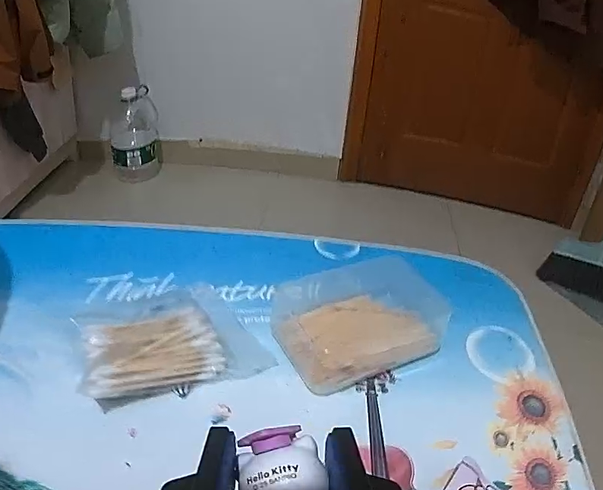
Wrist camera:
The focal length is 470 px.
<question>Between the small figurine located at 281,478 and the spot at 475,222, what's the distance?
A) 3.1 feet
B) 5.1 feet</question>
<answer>B) 5.1 feet</answer>
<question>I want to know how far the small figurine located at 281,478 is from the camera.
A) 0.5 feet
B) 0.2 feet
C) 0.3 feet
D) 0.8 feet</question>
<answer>C) 0.3 feet</answer>
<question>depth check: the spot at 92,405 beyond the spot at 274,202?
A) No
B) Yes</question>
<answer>A) No</answer>
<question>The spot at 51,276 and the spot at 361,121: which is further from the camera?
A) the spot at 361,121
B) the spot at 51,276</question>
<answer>A) the spot at 361,121</answer>
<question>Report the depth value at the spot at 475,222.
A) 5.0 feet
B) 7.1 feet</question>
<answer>A) 5.0 feet</answer>
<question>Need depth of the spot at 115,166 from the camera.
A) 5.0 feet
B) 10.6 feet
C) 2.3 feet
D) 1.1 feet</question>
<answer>A) 5.0 feet</answer>
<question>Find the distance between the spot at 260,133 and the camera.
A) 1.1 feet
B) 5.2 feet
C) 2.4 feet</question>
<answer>B) 5.2 feet</answer>
